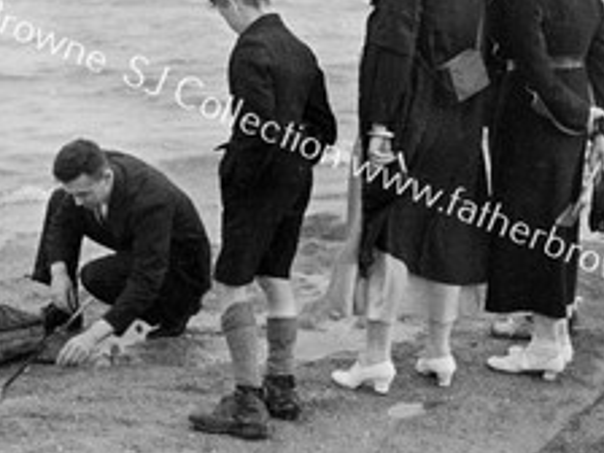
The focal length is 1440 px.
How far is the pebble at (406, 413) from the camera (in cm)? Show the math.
Opposite edges: (388, 413), (424, 409)
Real size ≈ 13.0 cm
Size in the image = √((424 - 388)² + (413 - 409)²) = 36 px
Depth = focal length × real size / size in the image = 1440 × 13.0 / 36 = 520.0 cm
